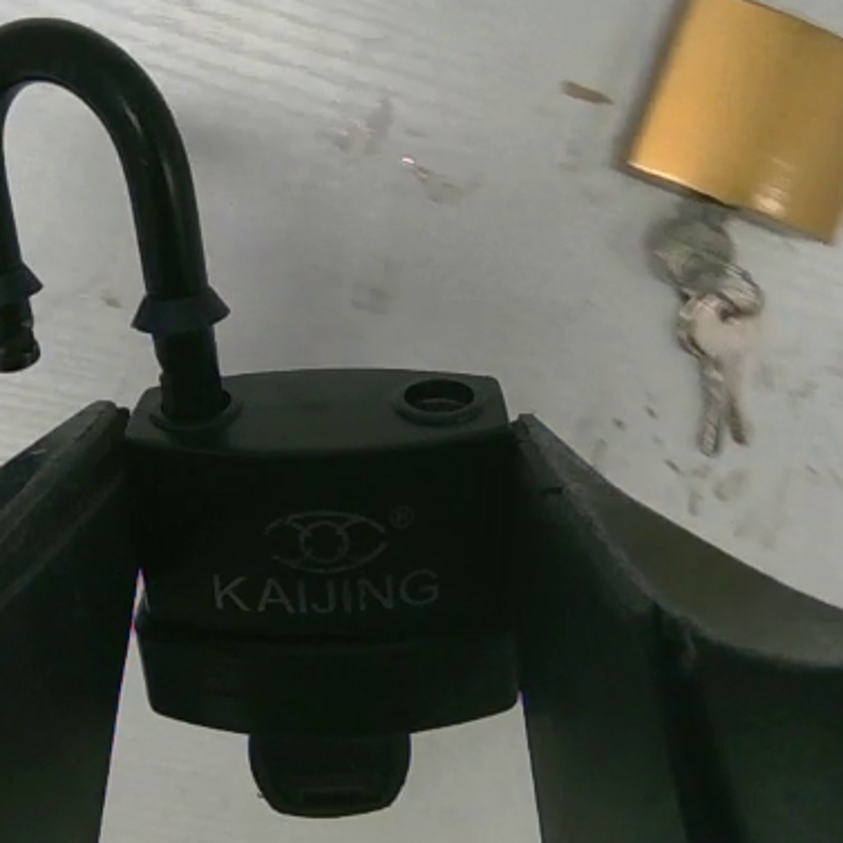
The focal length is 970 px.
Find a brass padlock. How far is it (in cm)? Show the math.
Position in the image: (770, 103)
Edge pixels: (728, 205), (799, 21)
Size in pixels = √((799 - 728)² + (205 - 21)²) = 197 px
Real size ≈ 4.5 cm
Depth = focal length × real size / size in pixels = 970 × 4.5 / 197 = 22.2 cm
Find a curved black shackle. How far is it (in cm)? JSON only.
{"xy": [39, 50], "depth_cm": 12.6}
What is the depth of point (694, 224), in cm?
23.5
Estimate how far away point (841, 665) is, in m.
0.041
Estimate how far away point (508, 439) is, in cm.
12.9
